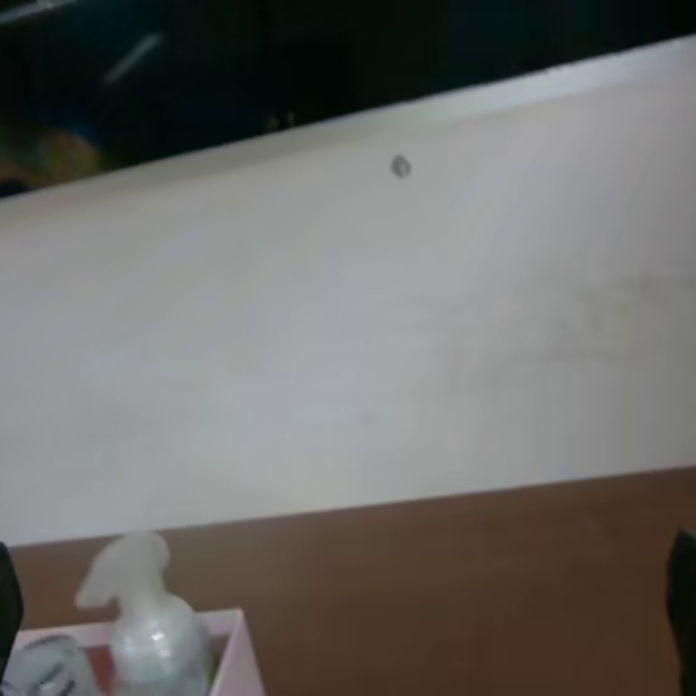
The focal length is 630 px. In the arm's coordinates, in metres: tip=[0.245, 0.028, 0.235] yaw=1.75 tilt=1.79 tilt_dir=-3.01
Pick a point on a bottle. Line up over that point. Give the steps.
Bottle: pixel (159, 638)
Spot straight below the gripper: below the image
Gap right in the image ~ -0.101 m
Gap up in the image ~ 0.174 m
Image right, in the arm's axes = (cos(yaw), sin(yaw)) = (cos(1.75), sin(1.75)) = (-0.178, 0.984)
Image up, in the arm's axes = (-sin(yaw), cos(yaw)) = (-0.984, -0.178)
Move = gap right * image right + gap up * image up = -0.101 * (-0.178, 0.984) + 0.174 * (-0.984, -0.178) = (-0.153, -0.130) m
New position = tip + move = (0.245, 0.028) + (-0.153, -0.130) = (0.092, -0.102) m
Length of the move = sqrt((-0.153)**2 + (-0.130)**2) = 0.201 m
Lined up already (within 0.02 m)? 0.201 >= 0.02, so no
